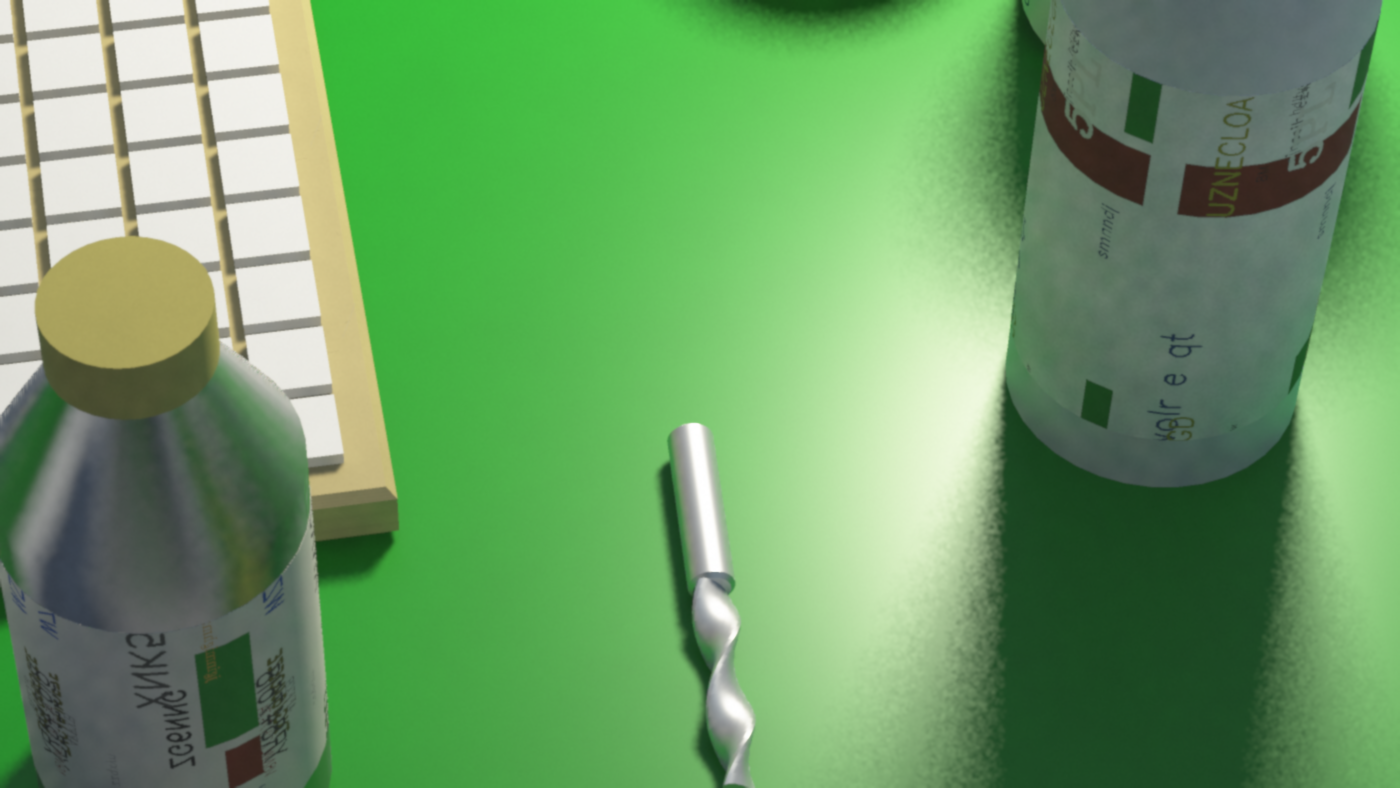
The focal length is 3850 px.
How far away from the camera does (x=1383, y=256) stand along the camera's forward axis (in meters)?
0.843

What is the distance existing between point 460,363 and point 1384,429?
0.641 ft

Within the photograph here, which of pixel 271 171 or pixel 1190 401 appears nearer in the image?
pixel 1190 401

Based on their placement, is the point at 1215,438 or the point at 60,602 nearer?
the point at 60,602

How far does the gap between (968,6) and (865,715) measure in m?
0.206

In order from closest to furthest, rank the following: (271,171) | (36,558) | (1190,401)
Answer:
(36,558) → (1190,401) → (271,171)

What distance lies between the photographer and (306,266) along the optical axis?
31.90 inches

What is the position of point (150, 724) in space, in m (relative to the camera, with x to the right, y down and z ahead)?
(-0.098, 0.059, 0.686)

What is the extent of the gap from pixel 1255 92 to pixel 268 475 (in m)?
0.196

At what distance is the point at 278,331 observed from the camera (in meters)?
0.802

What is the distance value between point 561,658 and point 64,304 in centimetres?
16.0

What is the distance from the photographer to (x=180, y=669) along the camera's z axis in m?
0.676

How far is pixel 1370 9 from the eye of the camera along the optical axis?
715 millimetres

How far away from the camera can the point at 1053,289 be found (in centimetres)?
77.4

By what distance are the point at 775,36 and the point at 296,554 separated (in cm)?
24.9

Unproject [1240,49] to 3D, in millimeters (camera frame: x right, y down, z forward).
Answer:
(99, -63, 704)

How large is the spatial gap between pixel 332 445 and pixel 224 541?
0.120 m

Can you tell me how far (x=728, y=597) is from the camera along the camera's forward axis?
0.771 metres

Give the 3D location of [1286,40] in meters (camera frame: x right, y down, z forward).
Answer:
(0.107, -0.065, 0.704)

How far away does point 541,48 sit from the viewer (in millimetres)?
880

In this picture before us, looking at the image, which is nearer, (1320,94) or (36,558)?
(36,558)

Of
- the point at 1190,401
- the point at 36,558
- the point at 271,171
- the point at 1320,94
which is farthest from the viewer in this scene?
the point at 271,171

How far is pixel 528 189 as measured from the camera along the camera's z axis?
2.790ft
